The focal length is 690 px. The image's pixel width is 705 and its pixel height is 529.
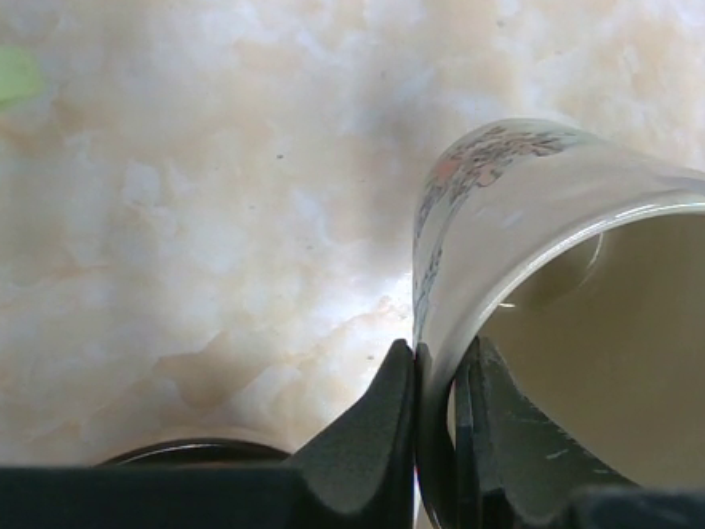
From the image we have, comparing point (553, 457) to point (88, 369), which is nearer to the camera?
point (553, 457)

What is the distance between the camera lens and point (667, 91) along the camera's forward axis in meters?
0.34

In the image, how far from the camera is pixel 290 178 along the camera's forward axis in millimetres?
293

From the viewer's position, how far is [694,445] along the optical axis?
0.528 feet

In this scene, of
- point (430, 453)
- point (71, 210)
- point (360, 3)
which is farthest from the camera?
point (360, 3)

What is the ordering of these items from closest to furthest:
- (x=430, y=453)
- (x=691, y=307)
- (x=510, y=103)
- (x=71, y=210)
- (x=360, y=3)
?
(x=430, y=453), (x=691, y=307), (x=71, y=210), (x=360, y=3), (x=510, y=103)

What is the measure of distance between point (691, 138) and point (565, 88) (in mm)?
85

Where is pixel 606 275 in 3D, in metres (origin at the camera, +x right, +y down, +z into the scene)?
(0.083, 0.004, 0.217)

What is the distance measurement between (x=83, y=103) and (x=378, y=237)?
0.12 m

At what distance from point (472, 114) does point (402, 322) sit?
3.95 inches

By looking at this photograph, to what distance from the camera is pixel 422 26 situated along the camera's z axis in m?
0.30

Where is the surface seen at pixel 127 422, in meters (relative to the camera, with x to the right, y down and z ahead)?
(-0.087, 0.062, 0.286)

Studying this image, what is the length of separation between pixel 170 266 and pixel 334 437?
0.668ft

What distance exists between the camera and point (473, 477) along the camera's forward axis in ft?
0.27

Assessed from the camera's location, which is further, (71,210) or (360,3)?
(360,3)

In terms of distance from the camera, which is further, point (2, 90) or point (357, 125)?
point (357, 125)

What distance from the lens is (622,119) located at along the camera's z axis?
1.105ft

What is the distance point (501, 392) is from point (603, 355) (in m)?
0.11

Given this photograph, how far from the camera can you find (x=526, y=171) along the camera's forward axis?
6.26 inches

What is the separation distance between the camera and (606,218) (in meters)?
0.11

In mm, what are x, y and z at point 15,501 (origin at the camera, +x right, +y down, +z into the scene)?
(-16, 11, 36)

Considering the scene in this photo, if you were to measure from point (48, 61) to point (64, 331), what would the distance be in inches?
3.90

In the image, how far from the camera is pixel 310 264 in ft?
0.98
